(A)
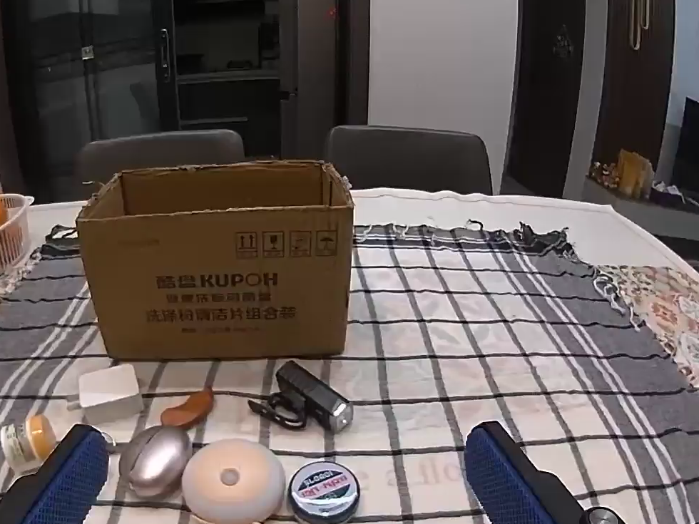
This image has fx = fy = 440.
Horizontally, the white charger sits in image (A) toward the left.
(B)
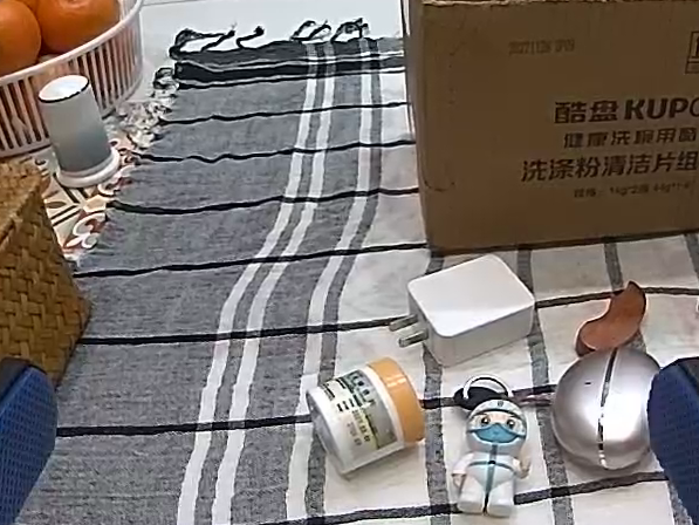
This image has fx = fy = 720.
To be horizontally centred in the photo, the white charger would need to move left.
